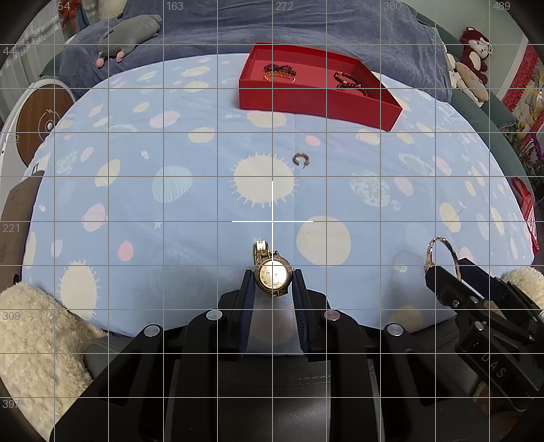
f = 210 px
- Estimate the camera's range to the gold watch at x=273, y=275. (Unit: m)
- 0.118 m
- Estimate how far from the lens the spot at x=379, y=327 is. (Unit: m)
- 0.145 m
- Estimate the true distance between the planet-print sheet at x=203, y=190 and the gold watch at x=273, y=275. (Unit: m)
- 0.120 m
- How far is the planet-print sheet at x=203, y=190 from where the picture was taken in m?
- 0.195 m
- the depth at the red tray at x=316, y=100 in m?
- 0.247 m
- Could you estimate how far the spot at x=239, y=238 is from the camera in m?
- 0.175 m
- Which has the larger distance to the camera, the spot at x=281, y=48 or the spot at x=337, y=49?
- the spot at x=337, y=49
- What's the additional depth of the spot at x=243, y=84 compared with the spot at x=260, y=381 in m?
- 0.108 m
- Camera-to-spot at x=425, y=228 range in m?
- 0.197 m
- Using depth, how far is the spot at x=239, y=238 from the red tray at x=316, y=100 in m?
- 0.211 m
